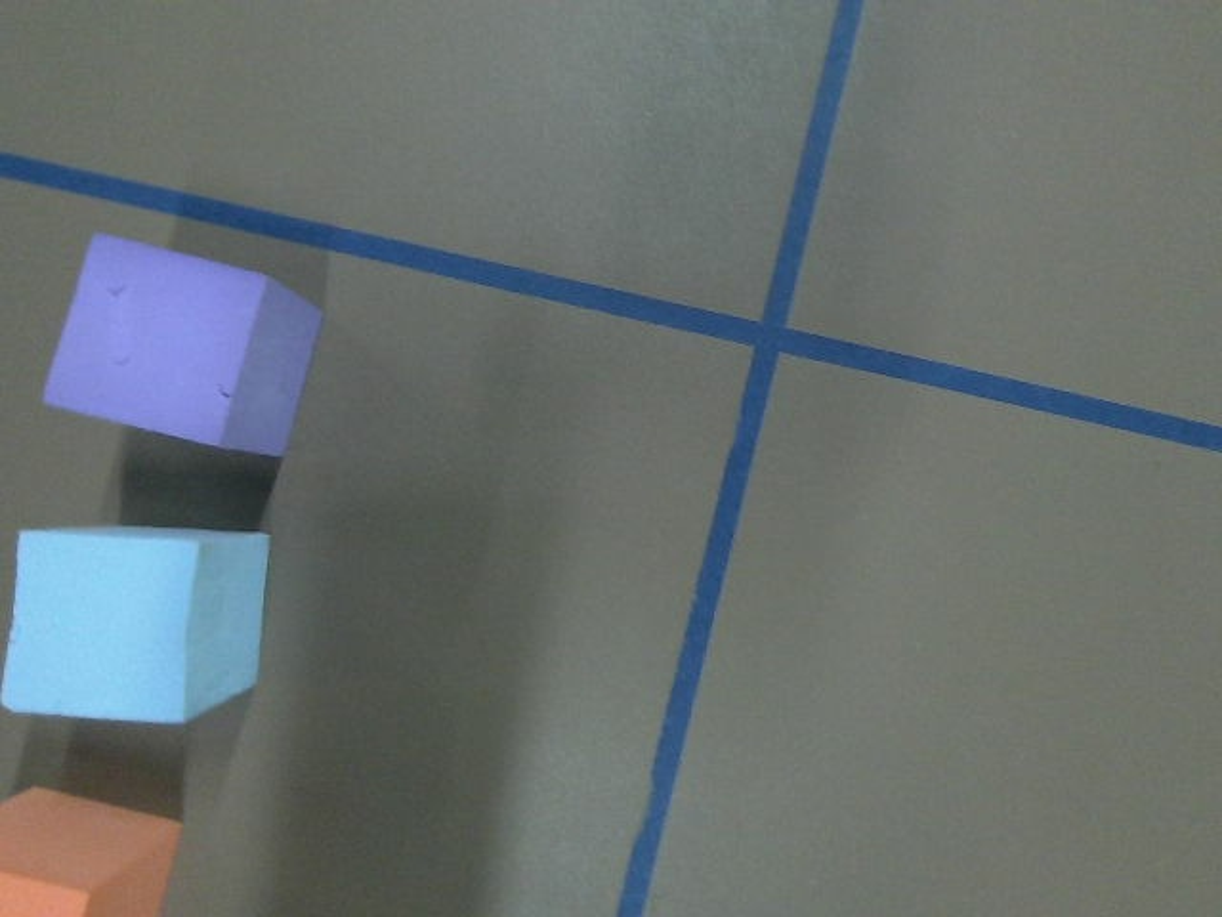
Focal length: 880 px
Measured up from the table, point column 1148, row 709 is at 0.0 centimetres.
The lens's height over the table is 35.2 centimetres.
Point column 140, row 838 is 1.8 centimetres above the table.
